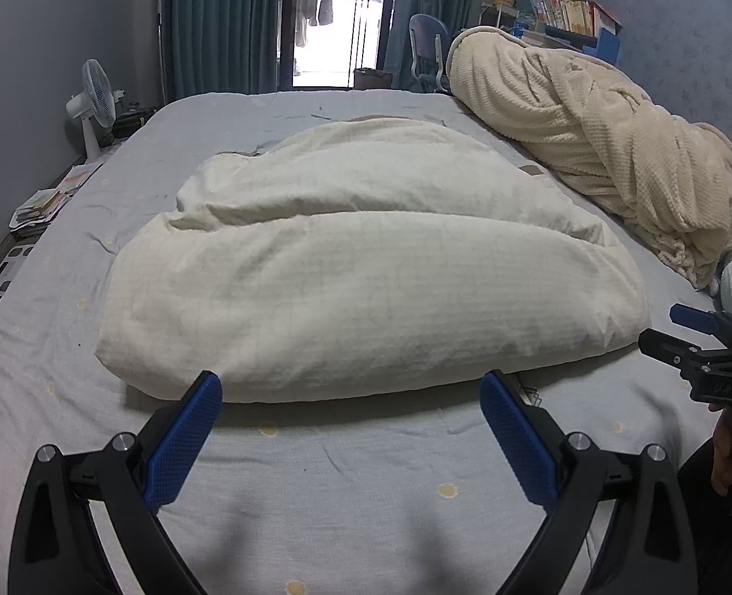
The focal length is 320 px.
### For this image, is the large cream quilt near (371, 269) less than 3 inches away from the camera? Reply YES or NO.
NO.

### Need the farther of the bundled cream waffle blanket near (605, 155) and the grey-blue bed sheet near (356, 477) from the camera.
Looks like the bundled cream waffle blanket.

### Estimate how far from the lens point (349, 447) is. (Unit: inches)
7.9 inches, roughly.

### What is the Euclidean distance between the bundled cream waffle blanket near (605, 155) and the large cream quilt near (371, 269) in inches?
I'd say 29.3 inches.

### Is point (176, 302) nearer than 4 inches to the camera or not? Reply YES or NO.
NO.

